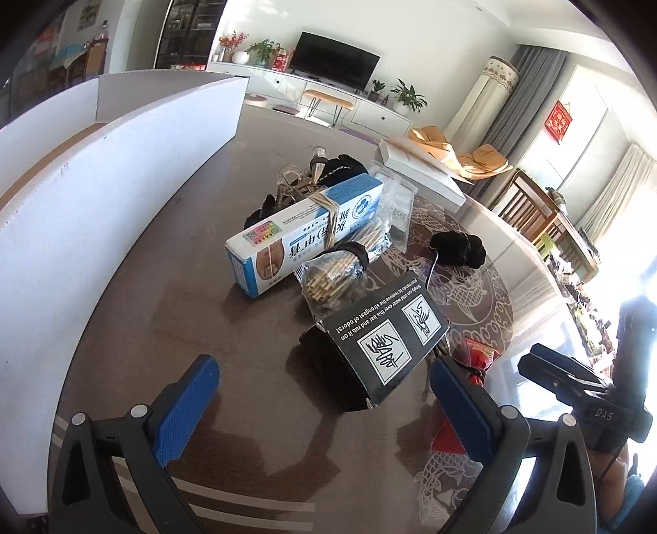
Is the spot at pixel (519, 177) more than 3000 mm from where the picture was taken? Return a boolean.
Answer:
false
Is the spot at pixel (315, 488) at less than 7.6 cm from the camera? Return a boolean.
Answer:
false
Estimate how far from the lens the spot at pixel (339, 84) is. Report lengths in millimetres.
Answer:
2173 mm
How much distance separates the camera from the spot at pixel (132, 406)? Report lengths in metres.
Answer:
0.103 m
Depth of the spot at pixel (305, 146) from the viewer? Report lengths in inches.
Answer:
15.1 in
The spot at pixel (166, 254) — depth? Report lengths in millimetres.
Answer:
172 mm
